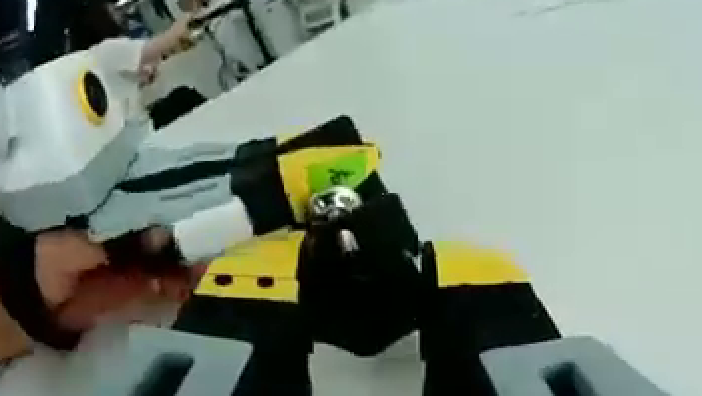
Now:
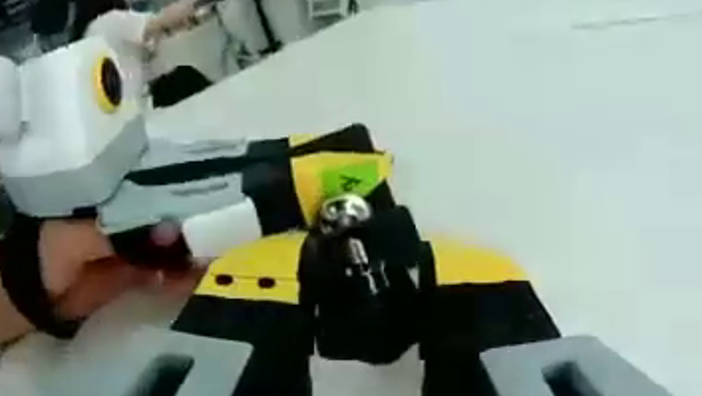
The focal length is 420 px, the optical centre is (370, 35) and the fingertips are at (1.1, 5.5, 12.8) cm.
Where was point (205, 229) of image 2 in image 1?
[196, 231]
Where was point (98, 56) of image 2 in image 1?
[80, 69]
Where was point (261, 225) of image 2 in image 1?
[252, 224]
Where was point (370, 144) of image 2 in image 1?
[357, 136]
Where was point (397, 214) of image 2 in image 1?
[387, 201]
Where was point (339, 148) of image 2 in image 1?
[325, 142]
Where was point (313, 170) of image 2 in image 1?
[300, 165]
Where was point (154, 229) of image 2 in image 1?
[145, 234]
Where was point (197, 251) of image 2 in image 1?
[190, 253]
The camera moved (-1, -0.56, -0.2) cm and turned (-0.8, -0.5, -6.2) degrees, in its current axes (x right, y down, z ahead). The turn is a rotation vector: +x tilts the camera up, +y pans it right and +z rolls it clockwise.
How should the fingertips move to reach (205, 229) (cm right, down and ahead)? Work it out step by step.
In image 1: (196, 231)
Lens distortion: too large to triangulate
Depth ~ 14.3 cm
Right of the camera ~ -6.4 cm
Down from the camera ~ 7.6 cm
From the fingertips = (right, down, depth) - fingertips = (-6.4, 7.6, 14.3) - (1.1, 5.5, 12.8) = (-7.5, 2.1, 1.5) cm
Between the fingers? no
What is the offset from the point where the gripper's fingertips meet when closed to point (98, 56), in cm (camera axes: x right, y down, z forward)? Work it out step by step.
In image 1: (80, 69)
Lens distortion: too large to triangulate
Depth ~ 15.7 cm
Right of the camera ~ -12.0 cm
Down from the camera ~ 0.9 cm
From the fingertips = (right, down, depth) - fingertips = (-12.0, 0.9, 15.7) - (1.1, 5.5, 12.8) = (-13.1, -4.6, 2.9) cm
Between the fingers? no
